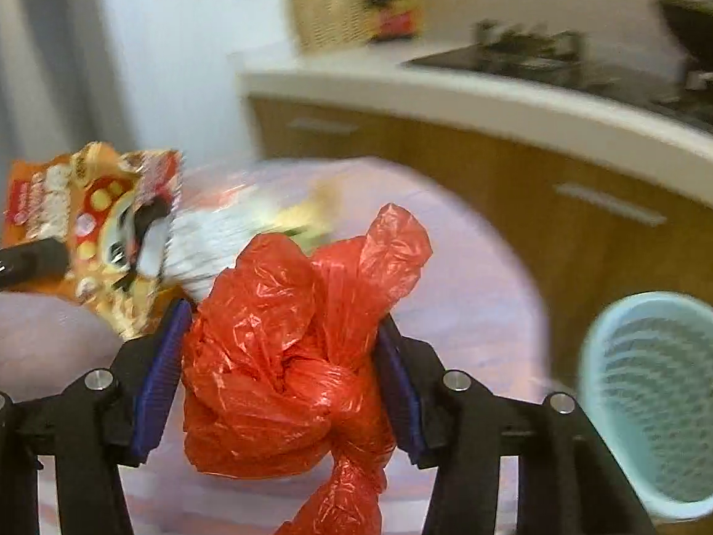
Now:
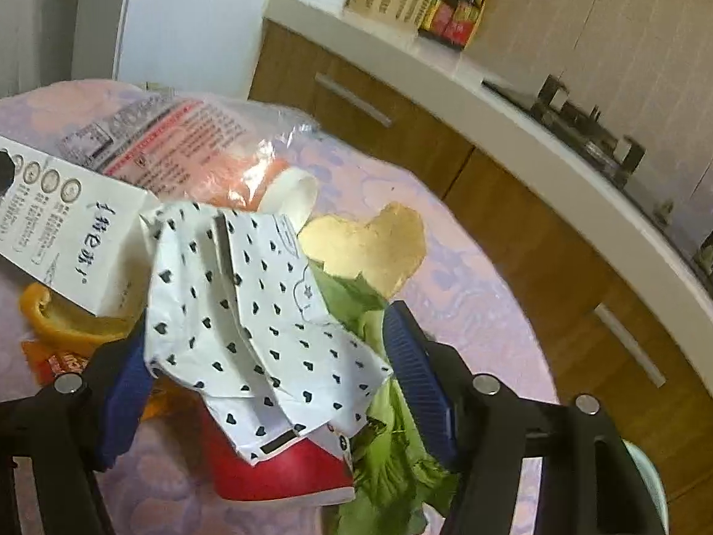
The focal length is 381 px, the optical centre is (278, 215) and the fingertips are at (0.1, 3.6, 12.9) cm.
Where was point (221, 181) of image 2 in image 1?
[208, 211]
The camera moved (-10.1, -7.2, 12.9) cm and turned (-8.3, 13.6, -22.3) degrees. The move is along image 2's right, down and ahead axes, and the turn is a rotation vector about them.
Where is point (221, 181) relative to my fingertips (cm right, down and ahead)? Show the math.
In image 1: (208, 211)
Lens distortion: small
With the camera's turn undone = (208, 211) rotated by (8.3, -13.6, 22.3) degrees = (127, 107)
Parallax in x = 127 - 221 = -94 px
Pixels from centre = 127 - 278 = -151 px
Depth = (focal length × move right - pixels from centre × move ahead) / parallax = (381 × (-10.1) - (-151) × 12.9) / (-94) = (-3848.1 - (-1947.9)) / (-94) = -1900.2 / (-94) = 20.2 cm
Right of the camera = (x - centre x) × depth / focal length = (221 - 278) × 20.2 / 381 = -3.0 cm
Down from the camera = (y - centre y) × depth / focal length = (181 - 215) × 20.2 / 381 = -1.8 cm
Offset = (right, down, depth) - fingertips = (-3.0, -1.8, 20.2) - (0.1, 3.6, 12.9) = (-3.1, -5.4, 7.3) cm
Is that point where the fingertips would close? no
